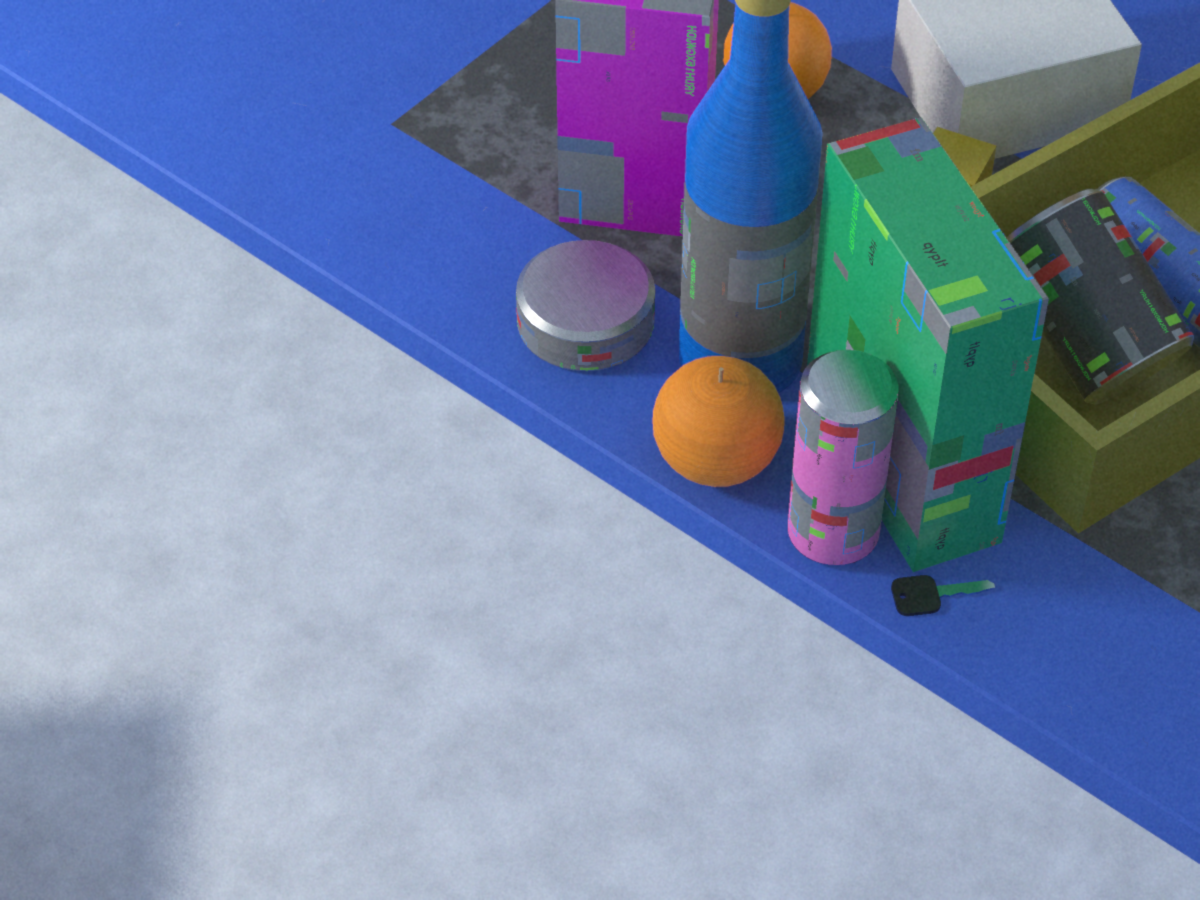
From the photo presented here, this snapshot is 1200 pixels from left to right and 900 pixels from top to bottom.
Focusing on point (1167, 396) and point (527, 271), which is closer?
point (1167, 396)

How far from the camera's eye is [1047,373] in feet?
5.28

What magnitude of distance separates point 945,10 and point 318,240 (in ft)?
1.42

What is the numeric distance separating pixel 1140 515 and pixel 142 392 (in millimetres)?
1502

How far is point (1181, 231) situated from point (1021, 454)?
0.19 m

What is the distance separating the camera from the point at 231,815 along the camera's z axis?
247.2 centimetres

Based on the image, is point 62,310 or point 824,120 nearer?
point 824,120

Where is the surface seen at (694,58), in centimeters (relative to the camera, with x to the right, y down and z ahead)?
(5.6, -23.3, 157.0)

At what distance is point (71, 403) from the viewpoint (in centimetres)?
279.9

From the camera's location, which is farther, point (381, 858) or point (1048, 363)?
point (381, 858)

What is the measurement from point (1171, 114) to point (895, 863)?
967 millimetres

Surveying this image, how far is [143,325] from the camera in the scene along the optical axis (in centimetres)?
287.1

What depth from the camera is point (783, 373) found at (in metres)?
1.59

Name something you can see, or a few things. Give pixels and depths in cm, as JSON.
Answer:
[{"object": "box", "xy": [933, 330], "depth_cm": 137.7}]

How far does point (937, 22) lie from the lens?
1.71 meters

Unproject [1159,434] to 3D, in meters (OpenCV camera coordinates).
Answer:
(0.320, -0.009, 1.513)

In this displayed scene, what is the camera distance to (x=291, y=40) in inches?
71.17

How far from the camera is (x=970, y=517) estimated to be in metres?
1.50
